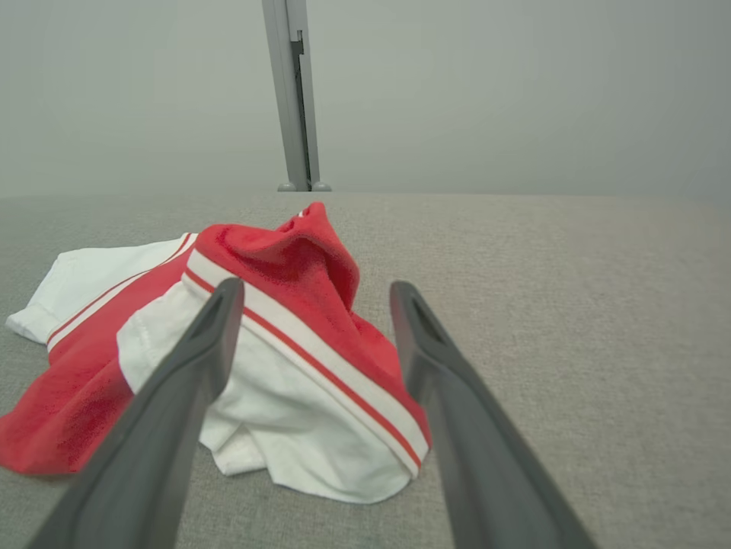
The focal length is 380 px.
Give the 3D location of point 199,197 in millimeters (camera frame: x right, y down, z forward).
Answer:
(-202, -94, 430)

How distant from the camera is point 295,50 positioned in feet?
1.933

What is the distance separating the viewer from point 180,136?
0.677 metres

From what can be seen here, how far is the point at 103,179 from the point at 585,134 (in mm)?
931

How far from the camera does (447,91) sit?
59.9 cm

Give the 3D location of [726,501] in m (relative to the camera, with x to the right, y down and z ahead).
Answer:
(0.166, 0.105, 0.179)

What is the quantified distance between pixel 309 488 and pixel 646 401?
188mm

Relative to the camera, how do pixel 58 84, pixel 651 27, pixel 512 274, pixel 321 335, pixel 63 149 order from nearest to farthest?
pixel 321 335, pixel 512 274, pixel 651 27, pixel 58 84, pixel 63 149

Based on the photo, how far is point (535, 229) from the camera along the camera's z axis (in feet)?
1.158

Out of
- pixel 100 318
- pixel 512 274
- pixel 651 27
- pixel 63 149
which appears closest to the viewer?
pixel 100 318

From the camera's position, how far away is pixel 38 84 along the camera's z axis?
62.7 centimetres

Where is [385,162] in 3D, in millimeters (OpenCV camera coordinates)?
(35, -204, 682)

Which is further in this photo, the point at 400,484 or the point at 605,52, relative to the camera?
the point at 605,52

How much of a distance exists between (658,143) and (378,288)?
0.603m

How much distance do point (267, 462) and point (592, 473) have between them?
0.512 ft

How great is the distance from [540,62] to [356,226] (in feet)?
1.406

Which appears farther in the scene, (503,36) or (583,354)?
(503,36)

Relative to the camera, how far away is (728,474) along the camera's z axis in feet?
0.619

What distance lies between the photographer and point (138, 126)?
67.0 centimetres

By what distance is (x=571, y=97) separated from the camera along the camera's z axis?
1.937ft

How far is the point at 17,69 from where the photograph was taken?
612 mm

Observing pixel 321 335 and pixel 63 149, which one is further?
pixel 63 149
